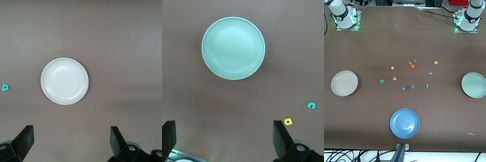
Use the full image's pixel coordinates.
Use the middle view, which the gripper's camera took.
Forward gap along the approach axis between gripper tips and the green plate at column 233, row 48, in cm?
37.0 cm
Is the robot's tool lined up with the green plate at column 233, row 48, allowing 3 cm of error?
no
